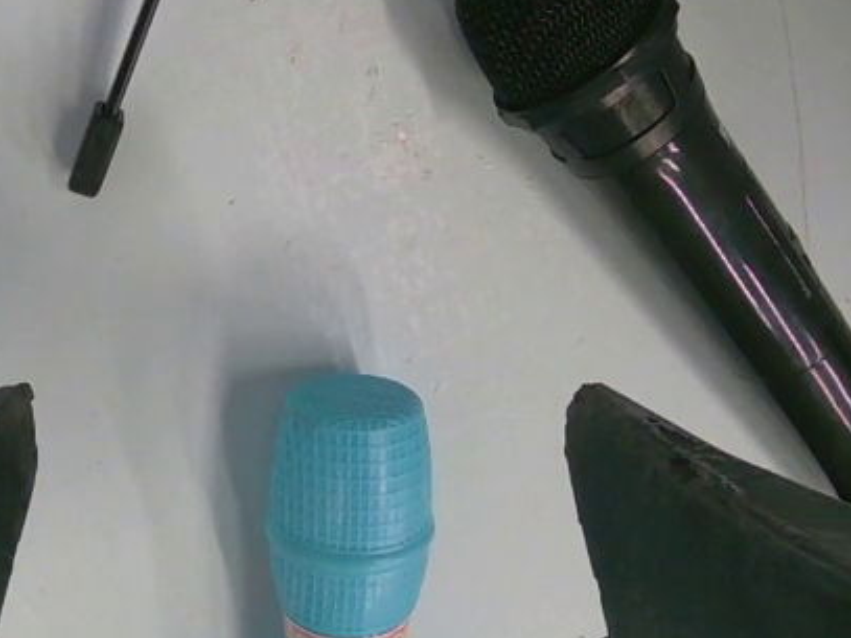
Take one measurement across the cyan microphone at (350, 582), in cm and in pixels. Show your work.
Real size ~ 3.8 cm
Edges: (274, 582), (423, 582)
Size in pixels = 423 - 274 = 149 px
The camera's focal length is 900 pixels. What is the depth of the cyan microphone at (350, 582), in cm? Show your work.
Distance from the camera = focal length * real size / size in pixels = 900 * 3.8 / 149 = 23.0 cm
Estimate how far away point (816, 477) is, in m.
0.316
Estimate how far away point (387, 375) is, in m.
0.262
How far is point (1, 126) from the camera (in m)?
0.218
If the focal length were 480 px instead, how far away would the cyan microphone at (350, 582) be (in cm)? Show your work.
Distance from the camera = focal length * real size / size in pixels = 480 * 3.8 / 149 = 12.2 cm
